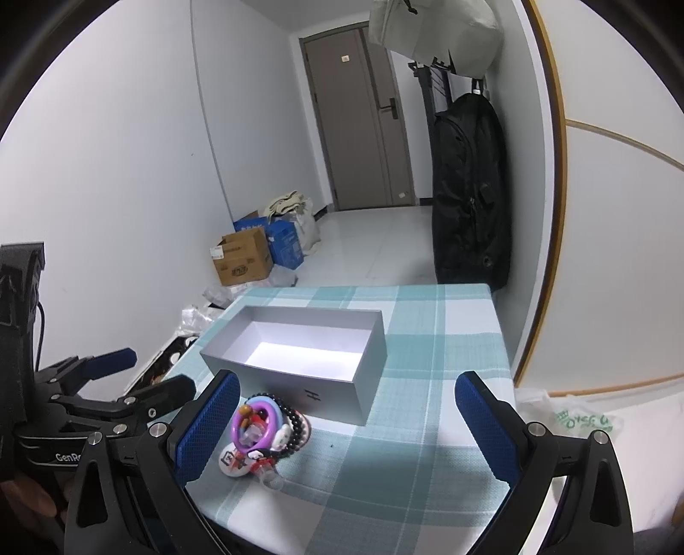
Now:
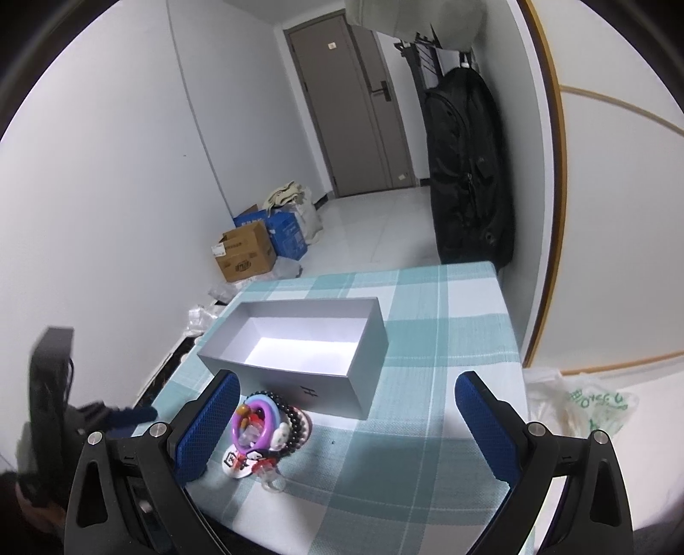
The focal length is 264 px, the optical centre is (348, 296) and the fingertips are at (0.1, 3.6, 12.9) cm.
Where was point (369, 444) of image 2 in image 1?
[367, 448]
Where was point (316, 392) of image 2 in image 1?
[319, 395]
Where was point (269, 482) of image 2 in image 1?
[266, 481]
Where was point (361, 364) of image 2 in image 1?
[365, 371]
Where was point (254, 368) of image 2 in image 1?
[257, 369]
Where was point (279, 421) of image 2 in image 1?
[281, 422]
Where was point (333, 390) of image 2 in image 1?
[337, 395]
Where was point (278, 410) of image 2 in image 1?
[280, 411]
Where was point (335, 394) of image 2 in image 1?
[338, 399]
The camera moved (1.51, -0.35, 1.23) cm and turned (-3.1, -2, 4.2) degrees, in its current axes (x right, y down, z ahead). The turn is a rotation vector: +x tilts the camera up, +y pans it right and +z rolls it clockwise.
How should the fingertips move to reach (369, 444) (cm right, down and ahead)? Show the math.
Match in image 1: (367, 448)
Lens distortion: too large to triangulate
Depth ≈ 19.0 cm
Right of the camera ≈ 1.7 cm
Down from the camera ≈ 12.1 cm
From the fingertips = (right, down, depth) − fingertips = (1.7, 12.1, 19.0) − (0.1, 3.6, 12.9) = (1.6, 8.5, 6.1) cm
Between the fingers? no
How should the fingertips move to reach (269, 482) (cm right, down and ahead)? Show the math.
Match in image 1: (266, 481)
Lens distortion: too large to triangulate
Depth ≈ 17.4 cm
Right of the camera ≈ -6.7 cm
Down from the camera ≈ 15.7 cm
From the fingertips = (right, down, depth) − fingertips = (-6.7, 15.7, 17.4) − (0.1, 3.6, 12.9) = (-6.8, 12.1, 4.5) cm
Between the fingers? no
